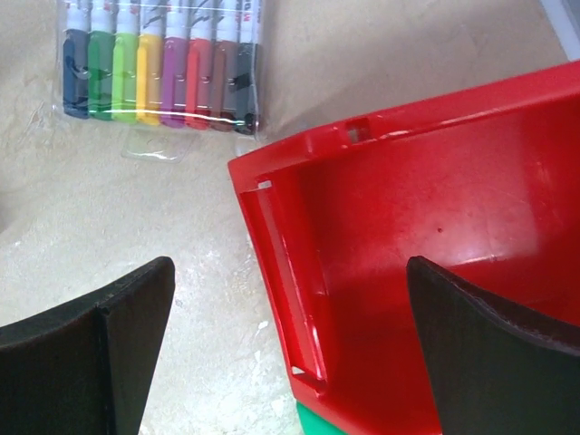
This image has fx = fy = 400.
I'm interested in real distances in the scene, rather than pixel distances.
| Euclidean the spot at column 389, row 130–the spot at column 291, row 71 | 92 millimeters |
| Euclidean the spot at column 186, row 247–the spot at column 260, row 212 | 66 millimeters |
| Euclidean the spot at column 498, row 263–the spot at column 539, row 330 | 139 millimeters |
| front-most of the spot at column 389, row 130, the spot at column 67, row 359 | the spot at column 67, row 359 |
